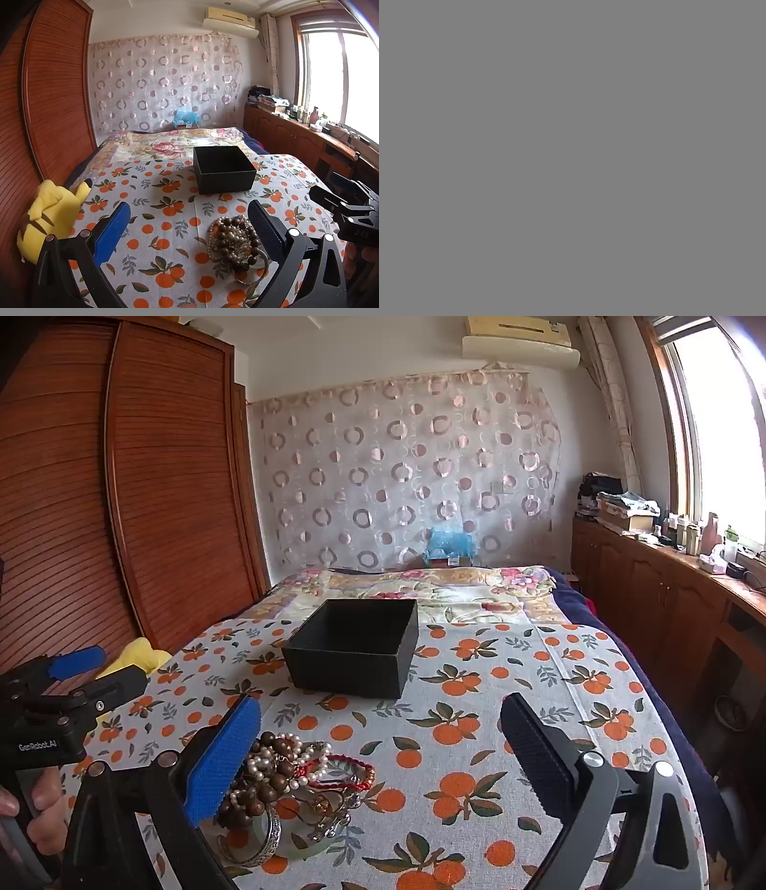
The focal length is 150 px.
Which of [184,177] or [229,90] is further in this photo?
[229,90]

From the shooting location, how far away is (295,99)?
4.932ft

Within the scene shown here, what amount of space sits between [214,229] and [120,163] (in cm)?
34.6

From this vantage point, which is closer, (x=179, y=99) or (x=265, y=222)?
(x=265, y=222)

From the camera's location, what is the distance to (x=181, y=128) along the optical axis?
6.427 feet

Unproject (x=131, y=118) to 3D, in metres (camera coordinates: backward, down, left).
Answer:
(-2.002, -0.633, 0.861)

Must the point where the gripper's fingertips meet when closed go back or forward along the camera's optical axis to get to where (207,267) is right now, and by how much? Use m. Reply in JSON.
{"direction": "forward", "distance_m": 0.045}

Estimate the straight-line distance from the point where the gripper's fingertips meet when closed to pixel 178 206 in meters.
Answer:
0.168

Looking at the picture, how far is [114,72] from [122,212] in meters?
2.247

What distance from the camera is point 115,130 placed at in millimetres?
2024

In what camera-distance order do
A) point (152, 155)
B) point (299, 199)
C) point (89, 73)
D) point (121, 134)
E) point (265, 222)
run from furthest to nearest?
point (89, 73) > point (121, 134) > point (152, 155) > point (299, 199) > point (265, 222)

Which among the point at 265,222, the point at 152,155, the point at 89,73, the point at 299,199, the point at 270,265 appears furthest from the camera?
the point at 89,73

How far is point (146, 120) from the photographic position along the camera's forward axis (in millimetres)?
2066

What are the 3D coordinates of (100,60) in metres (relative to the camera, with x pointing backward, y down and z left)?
(-1.448, -1.473, 1.301)

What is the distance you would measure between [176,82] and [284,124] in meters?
1.553

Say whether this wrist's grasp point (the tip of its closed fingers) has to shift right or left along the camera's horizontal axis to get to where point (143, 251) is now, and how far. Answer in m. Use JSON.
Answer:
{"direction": "left", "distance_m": 0.073}

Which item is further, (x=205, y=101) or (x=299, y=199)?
(x=205, y=101)

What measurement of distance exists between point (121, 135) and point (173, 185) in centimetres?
123.1

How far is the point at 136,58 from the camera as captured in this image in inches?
62.14

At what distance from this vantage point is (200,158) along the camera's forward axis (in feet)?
1.322

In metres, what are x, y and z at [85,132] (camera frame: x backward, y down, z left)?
(-1.000, -0.242, 0.889)

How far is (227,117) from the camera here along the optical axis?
219.9cm

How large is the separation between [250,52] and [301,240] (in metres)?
2.648

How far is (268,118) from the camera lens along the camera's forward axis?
1.679 m

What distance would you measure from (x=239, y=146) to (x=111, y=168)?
3.675ft

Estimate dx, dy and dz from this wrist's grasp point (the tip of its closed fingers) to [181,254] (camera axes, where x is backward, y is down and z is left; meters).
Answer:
(-0.065, 0.111, 0.011)

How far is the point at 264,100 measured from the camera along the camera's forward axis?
167.8cm
